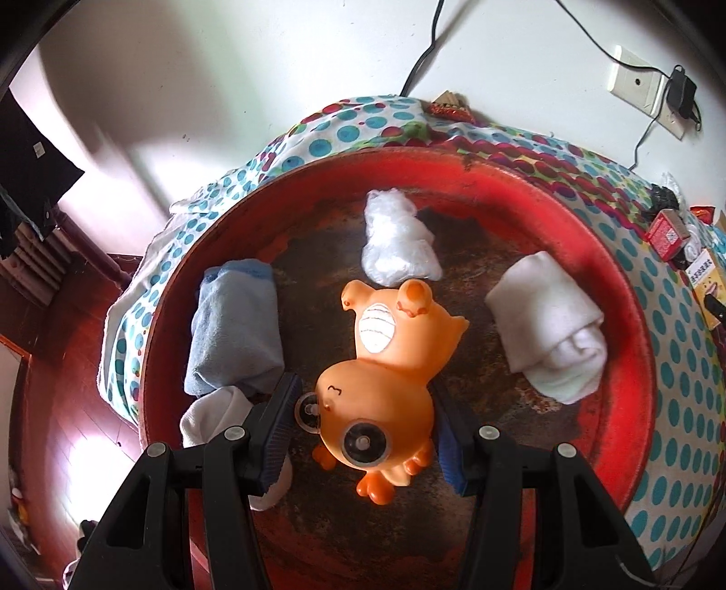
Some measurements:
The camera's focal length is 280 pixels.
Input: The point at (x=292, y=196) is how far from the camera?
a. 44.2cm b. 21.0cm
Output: b. 21.0cm
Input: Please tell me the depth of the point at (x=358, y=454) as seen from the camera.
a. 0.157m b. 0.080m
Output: b. 0.080m
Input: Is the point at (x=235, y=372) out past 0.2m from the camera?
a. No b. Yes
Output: a. No
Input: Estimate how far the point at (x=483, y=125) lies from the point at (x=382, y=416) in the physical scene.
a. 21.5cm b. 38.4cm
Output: b. 38.4cm
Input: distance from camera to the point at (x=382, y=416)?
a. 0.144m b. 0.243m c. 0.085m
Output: c. 0.085m
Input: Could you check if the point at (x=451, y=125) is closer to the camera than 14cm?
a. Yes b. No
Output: b. No
